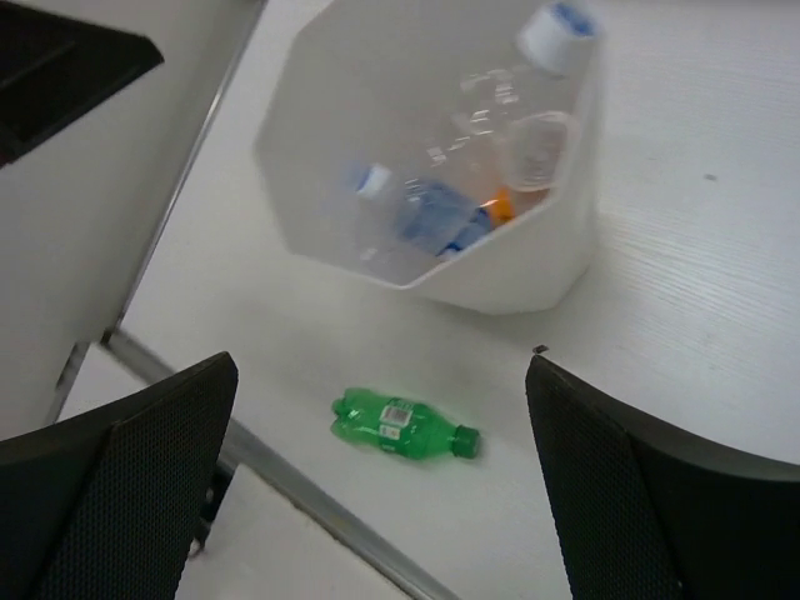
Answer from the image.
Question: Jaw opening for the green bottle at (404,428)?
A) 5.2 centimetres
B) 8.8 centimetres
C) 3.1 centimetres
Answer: A

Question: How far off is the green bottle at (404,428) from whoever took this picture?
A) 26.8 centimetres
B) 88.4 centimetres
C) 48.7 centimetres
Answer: C

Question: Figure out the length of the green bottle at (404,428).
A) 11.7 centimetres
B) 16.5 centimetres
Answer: B

